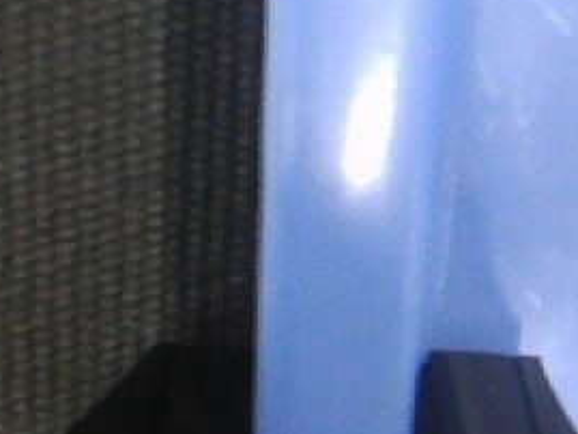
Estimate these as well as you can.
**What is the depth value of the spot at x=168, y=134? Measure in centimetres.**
12.2 cm

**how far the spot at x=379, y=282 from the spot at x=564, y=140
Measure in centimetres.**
3.4 cm

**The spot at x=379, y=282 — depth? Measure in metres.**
0.088 m

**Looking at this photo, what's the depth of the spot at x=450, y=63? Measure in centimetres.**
9.8 cm

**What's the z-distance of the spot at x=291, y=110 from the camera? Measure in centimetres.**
8.3 cm

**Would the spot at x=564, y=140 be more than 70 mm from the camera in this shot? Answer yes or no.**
Yes

